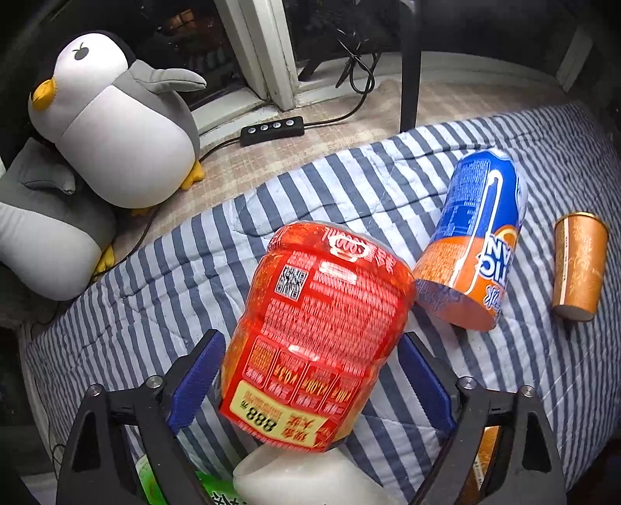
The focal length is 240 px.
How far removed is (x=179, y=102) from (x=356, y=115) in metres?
0.182

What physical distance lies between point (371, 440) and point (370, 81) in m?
0.321

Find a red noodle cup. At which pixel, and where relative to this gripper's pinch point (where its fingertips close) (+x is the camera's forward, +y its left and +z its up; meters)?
(318, 334), offset (-0.045, -0.003, 0.009)

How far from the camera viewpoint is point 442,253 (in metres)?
0.119

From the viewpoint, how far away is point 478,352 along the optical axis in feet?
0.455

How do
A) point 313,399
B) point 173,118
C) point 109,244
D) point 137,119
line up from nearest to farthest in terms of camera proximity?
point 313,399 → point 137,119 → point 173,118 → point 109,244

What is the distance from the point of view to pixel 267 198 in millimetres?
187

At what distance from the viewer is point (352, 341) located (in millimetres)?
87

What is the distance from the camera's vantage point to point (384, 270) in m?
0.095

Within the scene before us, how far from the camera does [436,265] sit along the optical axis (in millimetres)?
118

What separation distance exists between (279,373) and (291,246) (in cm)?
5.1

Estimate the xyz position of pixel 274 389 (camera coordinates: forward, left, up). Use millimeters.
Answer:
(83, 14, -48)

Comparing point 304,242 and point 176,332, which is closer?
point 304,242

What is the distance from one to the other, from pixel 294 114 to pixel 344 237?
8.33 inches

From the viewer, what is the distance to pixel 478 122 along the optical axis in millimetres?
185

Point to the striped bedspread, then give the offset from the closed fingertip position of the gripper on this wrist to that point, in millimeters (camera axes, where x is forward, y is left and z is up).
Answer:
(162, 295), offset (49, 130, 7)

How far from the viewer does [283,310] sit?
3.50 inches

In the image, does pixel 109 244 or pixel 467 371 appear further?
pixel 109 244

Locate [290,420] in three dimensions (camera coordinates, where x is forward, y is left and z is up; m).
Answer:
(0.081, 0.008, -0.063)

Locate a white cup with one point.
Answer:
(306, 482)

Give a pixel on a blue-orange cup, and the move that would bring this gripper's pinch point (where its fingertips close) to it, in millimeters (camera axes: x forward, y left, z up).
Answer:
(477, 245), offset (-24, -90, 45)

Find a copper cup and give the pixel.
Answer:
[578, 264]
